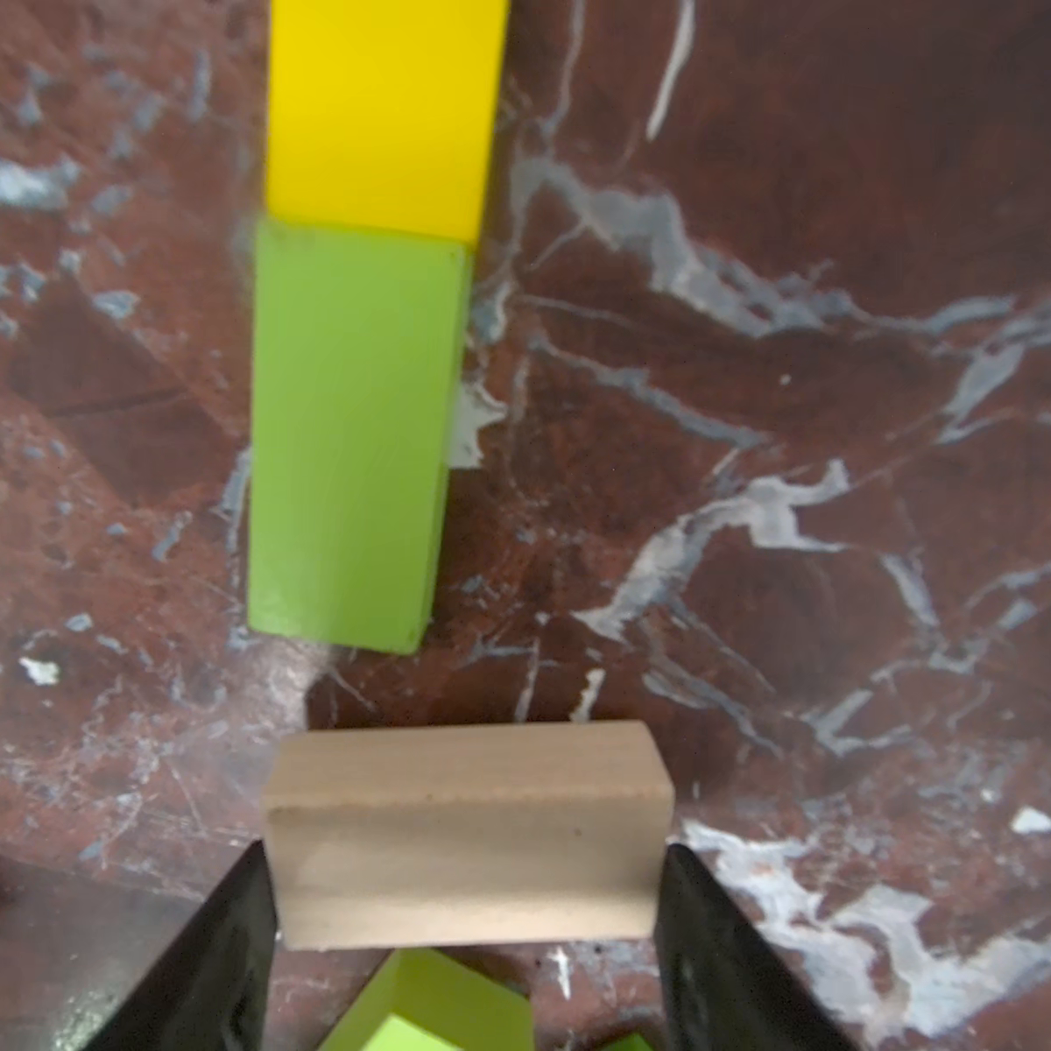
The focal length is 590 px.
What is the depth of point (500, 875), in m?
0.088
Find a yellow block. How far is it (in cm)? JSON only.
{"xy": [381, 71], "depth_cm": 6.2}
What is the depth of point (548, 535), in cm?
8.9
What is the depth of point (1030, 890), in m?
0.104
